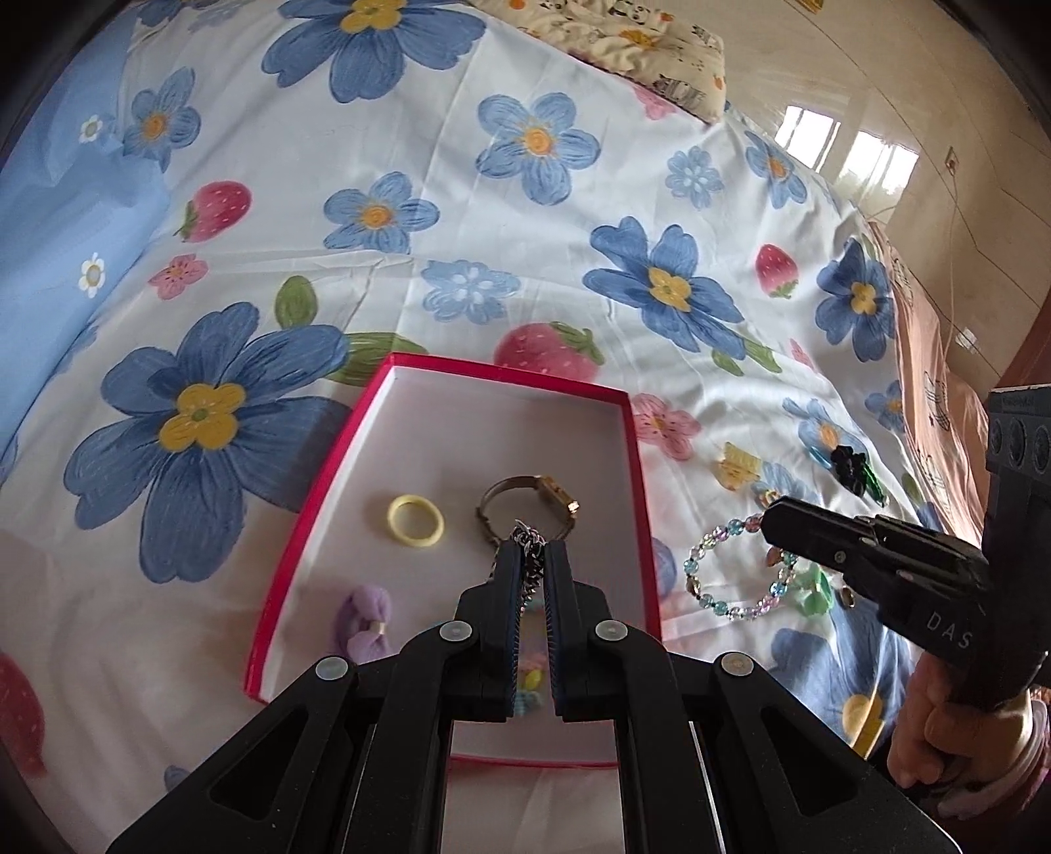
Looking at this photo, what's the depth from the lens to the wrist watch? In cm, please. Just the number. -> 26.4
